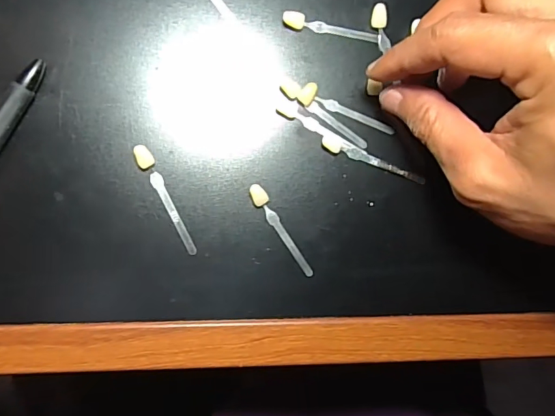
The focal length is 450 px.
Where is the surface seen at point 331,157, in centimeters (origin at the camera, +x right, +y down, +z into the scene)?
(2.9, -2.7, 24.1)

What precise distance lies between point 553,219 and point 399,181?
0.081m

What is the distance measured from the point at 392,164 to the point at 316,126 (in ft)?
0.151

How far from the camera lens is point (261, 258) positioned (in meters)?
0.239

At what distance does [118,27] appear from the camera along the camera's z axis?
0.736 feet

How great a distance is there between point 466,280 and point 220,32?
0.190 metres

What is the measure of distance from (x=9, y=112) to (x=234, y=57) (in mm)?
114

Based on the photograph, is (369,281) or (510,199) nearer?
(510,199)

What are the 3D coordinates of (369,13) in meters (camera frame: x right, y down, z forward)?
(0.049, -0.103, 0.241)

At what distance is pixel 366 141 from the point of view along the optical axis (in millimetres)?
244

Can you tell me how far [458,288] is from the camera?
10.08 inches

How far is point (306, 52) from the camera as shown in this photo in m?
0.239

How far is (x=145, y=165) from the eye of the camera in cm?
22.4

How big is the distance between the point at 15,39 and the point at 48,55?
0.060 ft

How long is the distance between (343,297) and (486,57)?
13.8 centimetres

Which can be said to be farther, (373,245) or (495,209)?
(373,245)

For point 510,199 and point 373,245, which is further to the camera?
point 373,245

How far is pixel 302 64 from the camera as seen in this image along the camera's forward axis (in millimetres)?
239

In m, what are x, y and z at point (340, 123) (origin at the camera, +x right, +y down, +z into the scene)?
(0.033, -0.045, 0.242)

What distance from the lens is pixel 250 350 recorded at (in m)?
0.235

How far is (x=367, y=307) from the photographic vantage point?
25.1 cm
